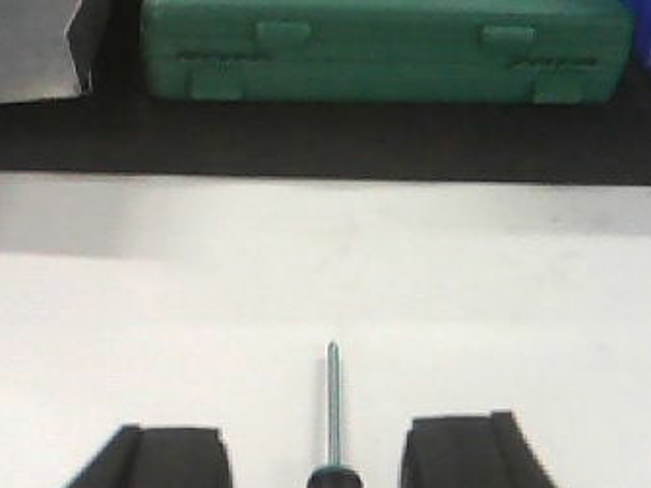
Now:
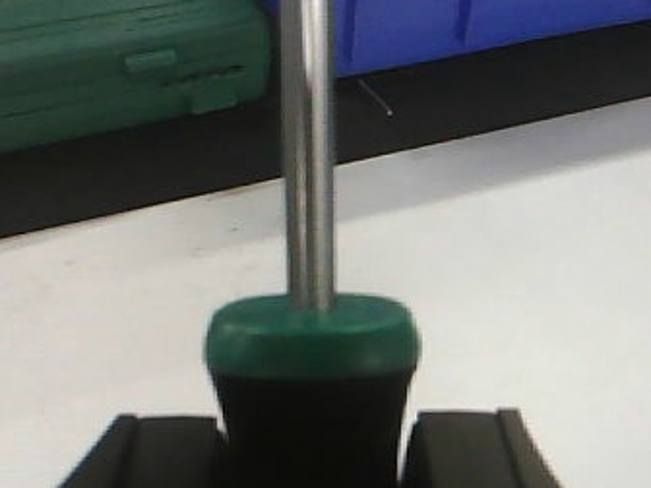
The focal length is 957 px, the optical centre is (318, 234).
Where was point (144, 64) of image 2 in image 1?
[501, 36]
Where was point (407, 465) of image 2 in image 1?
on the gripper
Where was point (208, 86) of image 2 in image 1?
[556, 75]
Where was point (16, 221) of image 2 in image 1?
[340, 167]
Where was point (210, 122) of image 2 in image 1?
[547, 116]
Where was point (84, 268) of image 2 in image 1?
[398, 220]
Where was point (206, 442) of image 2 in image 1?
on the gripper
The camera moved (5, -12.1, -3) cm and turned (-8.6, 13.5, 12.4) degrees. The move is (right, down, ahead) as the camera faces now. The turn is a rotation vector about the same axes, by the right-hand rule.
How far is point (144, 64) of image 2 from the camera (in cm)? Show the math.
Match in image 1: (501, 36)
Lens distortion: small
Without the rotation = (501, 36) rotated by (8.6, -13.5, -12.4) degrees = (214, -128)
Disparity in y = -128 - 64 = -192 px
Pixels from centre = -128 - 234 = -362 px
Depth = (focal length × move down - pixels from centre × move ahead) / disparity = (957 × (-12.1) - (-362) × (-3)) / (-192) = (-11579.7 - 1086) / (-192) = -12665.7 / (-192) = 66.0 cm
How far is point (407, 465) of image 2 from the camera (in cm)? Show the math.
Match in image 1: it moves with the camera, so can't triangulate
Depth ≈ 10.8 cm
